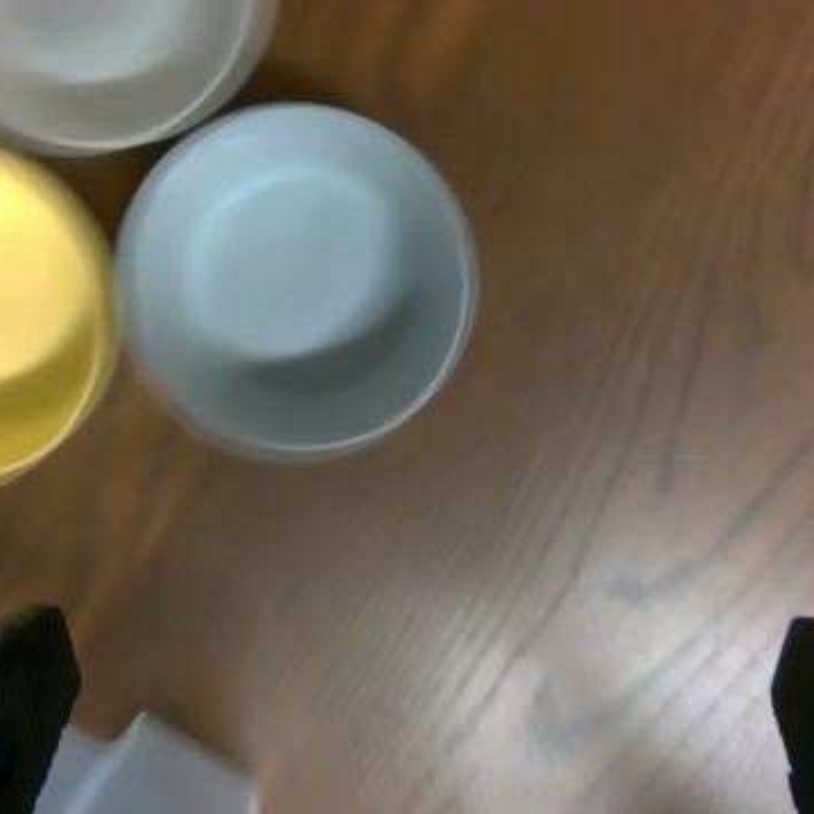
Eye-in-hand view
<question>Is the arm lined up on the white bowl seen at column 297, row 256, give or take 3 cm? (yes/no)</question>
<answer>No</answer>
<question>How far in the gripper's pointing direction does the white bowl seen at column 297, row 256 lie beyond the fingertips?</question>
<answer>22.4 cm</answer>
